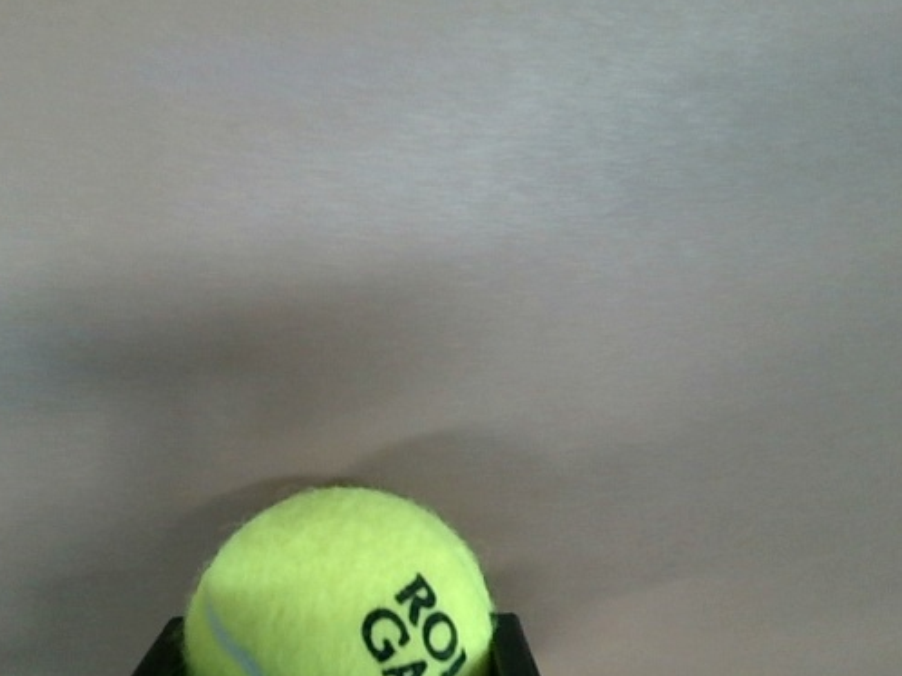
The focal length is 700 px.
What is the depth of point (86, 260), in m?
0.160
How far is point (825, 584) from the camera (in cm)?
18.6
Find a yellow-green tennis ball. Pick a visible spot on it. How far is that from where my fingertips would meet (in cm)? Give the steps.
Where the fingertips would meet: pixel (344, 647), depth ≈ 16.4 cm
Yellow-green tennis ball: pixel (339, 624), depth ≈ 12.2 cm
Ahead = object depth − fingertip depth = 12.2 − 16.4 = -4.2 cm
Right of the fingertips ≈ 0.2 cm
Down from the fingertips ≈ -1.9 cm
Distance = √(ahead² + right² + down²) = √((-4.2)² + 0.2² + (-1.9)²) = 4.6 cm
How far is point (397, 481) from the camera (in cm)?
17.4
